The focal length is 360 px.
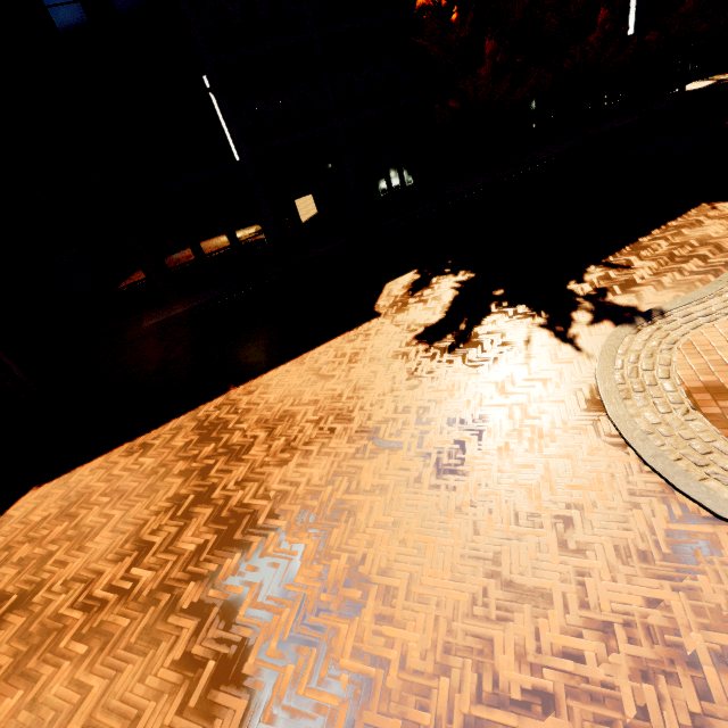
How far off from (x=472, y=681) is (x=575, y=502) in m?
2.04

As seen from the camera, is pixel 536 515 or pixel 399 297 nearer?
pixel 536 515

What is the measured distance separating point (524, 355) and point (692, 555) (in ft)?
11.6

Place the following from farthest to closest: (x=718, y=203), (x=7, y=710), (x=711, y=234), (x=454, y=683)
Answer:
(x=718, y=203)
(x=711, y=234)
(x=7, y=710)
(x=454, y=683)

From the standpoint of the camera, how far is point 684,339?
550 centimetres

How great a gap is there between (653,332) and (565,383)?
1.81 metres

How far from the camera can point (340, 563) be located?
412cm

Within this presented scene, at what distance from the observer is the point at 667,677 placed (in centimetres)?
272

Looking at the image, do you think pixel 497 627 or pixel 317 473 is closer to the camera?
pixel 497 627

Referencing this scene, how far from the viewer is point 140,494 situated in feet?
19.7

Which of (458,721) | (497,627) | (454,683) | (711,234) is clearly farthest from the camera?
(711,234)

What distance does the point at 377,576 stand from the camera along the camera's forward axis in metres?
3.90

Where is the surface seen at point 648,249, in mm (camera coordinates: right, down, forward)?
(6379, -2559, 8148)

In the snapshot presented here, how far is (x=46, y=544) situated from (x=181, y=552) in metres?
2.65

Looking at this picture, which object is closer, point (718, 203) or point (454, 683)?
point (454, 683)

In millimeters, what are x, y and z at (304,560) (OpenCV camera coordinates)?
(-701, 2304, 4273)

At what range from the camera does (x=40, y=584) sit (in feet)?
16.5

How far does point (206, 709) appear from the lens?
3.34m

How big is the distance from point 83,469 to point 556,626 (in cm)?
811

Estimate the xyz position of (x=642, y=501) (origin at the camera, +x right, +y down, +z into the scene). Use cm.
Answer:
(290, 143, 380)

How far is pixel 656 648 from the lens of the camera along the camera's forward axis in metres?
2.86

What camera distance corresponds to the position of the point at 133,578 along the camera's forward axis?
4707 millimetres

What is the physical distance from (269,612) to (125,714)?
1.50m
